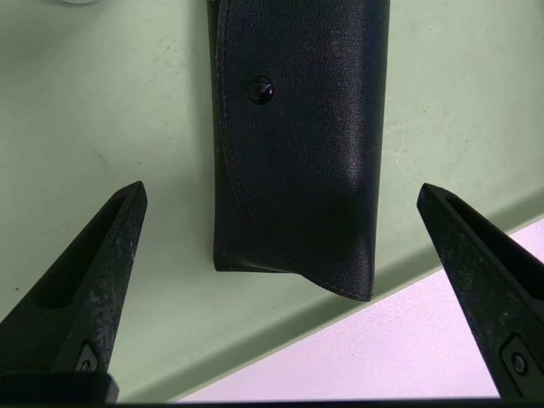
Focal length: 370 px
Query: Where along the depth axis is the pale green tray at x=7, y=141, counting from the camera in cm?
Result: 16.0 centimetres or so.
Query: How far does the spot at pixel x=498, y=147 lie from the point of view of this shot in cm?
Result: Roughly 18.8 centimetres.
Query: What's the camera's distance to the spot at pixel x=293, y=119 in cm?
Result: Looks like 13.7 centimetres.
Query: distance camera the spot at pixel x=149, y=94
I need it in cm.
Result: I'd estimate 16.3 centimetres.
